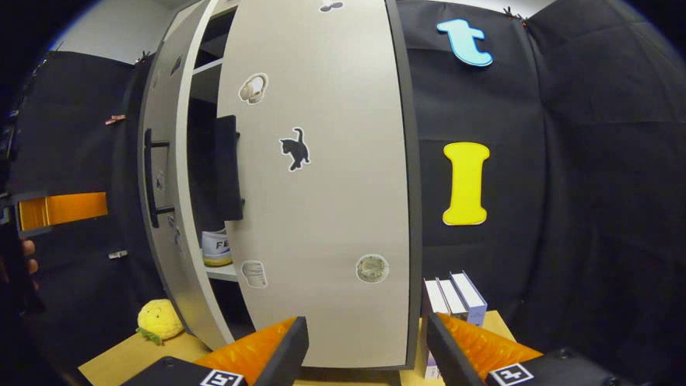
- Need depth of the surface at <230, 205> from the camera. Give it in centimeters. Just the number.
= 27.5
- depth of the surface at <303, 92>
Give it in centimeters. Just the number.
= 28.8
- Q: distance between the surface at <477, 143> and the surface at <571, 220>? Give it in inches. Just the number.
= 18.2
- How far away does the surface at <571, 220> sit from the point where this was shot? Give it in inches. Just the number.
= 22.2
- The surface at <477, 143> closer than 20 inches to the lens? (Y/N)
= N.
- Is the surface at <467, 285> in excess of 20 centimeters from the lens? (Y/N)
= Y.
